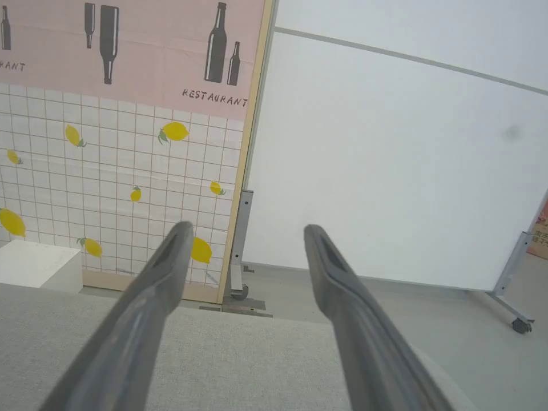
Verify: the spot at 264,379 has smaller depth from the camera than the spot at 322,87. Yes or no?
yes
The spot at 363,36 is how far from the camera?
about 87.0 cm
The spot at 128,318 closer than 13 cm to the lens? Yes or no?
yes
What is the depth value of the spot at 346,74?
about 90.9 cm
